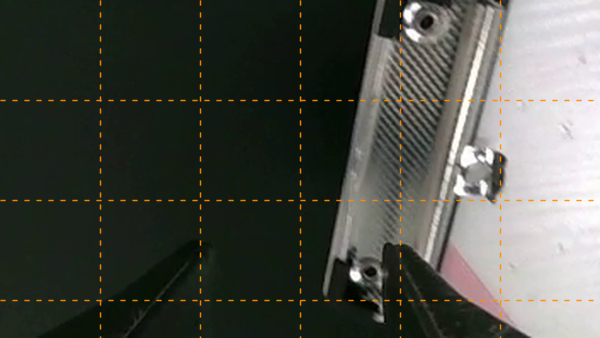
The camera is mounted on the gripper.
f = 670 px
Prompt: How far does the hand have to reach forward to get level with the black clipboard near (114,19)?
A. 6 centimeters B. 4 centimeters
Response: A

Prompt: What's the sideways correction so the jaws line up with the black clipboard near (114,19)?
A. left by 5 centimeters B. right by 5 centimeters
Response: A

